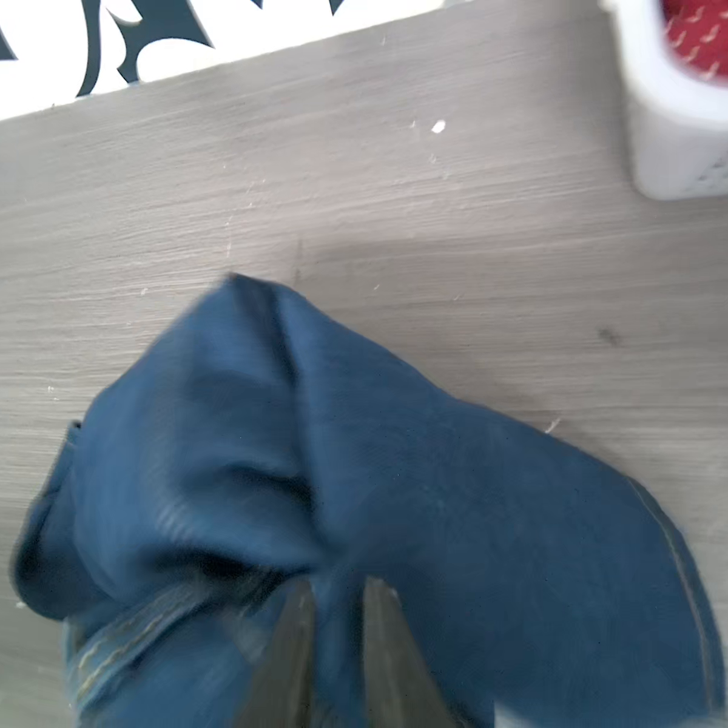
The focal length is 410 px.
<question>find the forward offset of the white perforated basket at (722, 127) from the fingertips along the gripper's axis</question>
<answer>Approximately 10.3 cm.</answer>
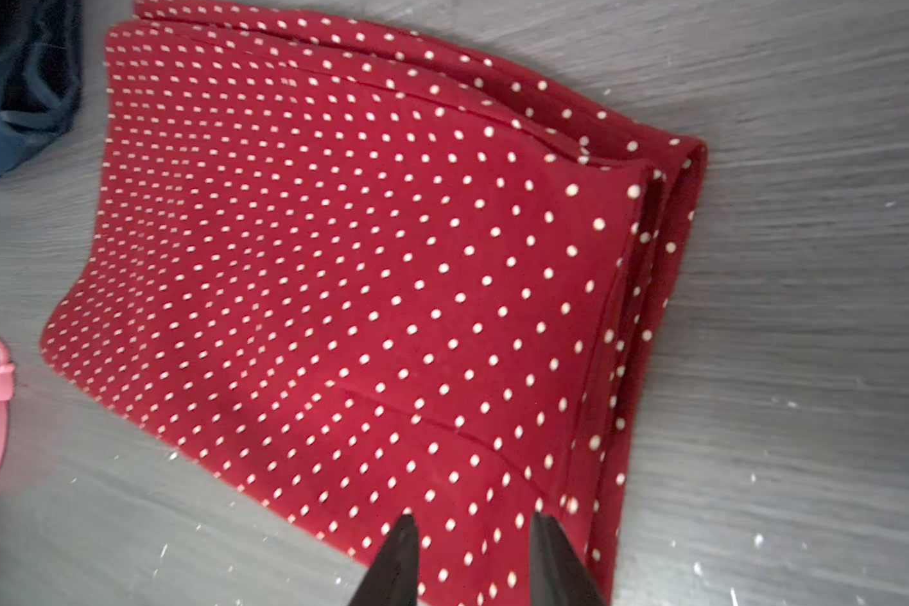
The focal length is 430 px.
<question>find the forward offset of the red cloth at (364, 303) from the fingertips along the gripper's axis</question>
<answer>Approximately 11.5 cm.</answer>
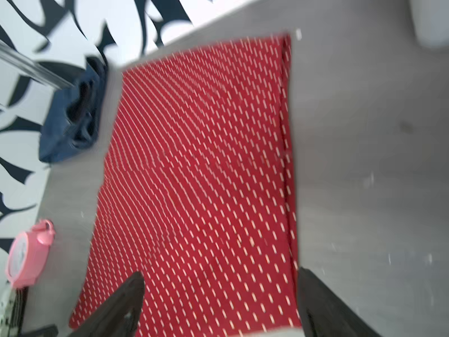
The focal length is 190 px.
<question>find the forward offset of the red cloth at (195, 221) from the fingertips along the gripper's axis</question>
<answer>Approximately 15.0 cm.</answer>
